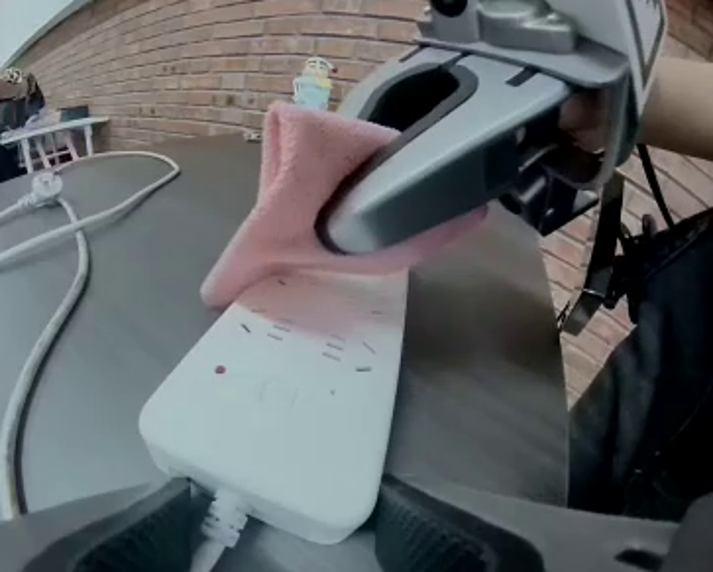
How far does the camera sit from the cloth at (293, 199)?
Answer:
Along the camera's viewing axis, the cloth at (293, 199) is 9.7 cm out.
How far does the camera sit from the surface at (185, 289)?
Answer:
Along the camera's viewing axis, the surface at (185, 289) is 17.8 cm out.
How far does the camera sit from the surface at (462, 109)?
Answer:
Along the camera's viewing axis, the surface at (462, 109) is 10.5 cm out.
